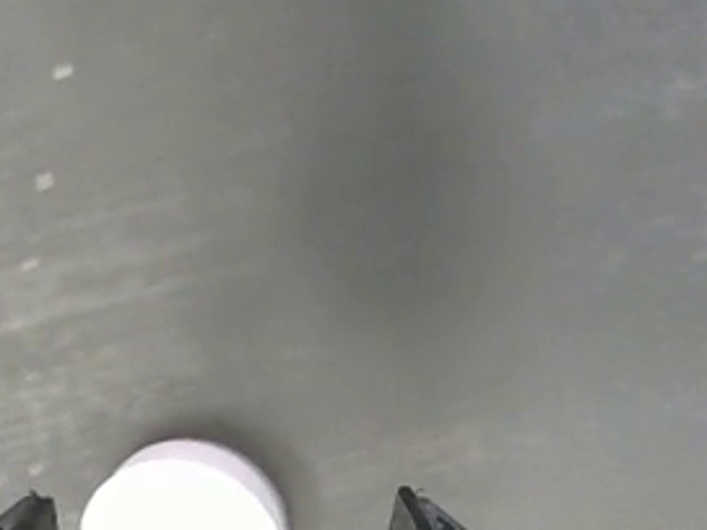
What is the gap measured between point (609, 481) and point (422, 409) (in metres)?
0.04

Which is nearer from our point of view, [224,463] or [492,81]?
[492,81]

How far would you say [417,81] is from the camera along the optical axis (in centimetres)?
17.6

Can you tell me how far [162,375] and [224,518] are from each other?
3.1 centimetres

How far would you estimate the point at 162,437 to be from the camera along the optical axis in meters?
0.20

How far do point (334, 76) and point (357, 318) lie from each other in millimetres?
43

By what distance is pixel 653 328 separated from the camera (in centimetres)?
18.2

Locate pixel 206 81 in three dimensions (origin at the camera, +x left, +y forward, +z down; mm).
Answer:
(26, 181, -32)

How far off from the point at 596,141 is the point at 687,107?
1.5cm

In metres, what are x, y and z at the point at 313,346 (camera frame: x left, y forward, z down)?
(0.008, 0.192, 0.015)

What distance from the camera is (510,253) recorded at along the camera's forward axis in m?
0.18

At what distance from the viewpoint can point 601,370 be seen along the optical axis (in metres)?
0.18

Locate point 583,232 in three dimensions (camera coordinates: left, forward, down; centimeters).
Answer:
(-3.9, 17.9, -0.5)

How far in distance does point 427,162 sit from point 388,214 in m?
0.01

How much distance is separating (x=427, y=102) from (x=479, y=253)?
0.03 m

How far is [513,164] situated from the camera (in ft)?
0.58

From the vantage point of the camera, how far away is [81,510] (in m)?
0.21

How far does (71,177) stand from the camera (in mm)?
190

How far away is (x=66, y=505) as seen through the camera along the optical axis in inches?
8.24
